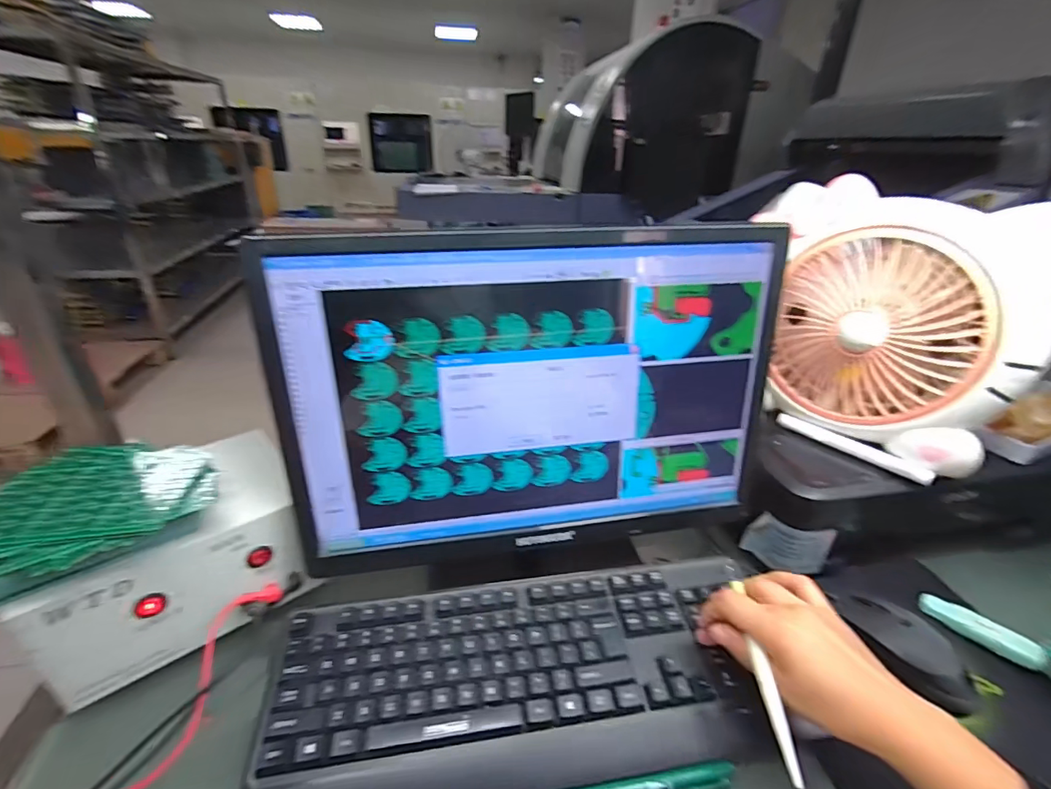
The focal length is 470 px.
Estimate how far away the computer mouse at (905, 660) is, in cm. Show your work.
Edges: (842, 594), (975, 712)
Physical span ~ 16.1 cm
Apparent span = sqrt((975 - 842)**2 + (712 - 594)**2) = 178 px
Depth = focal length * physical span / apparent span = 470 * 16.1 / 178 = 42.5 cm
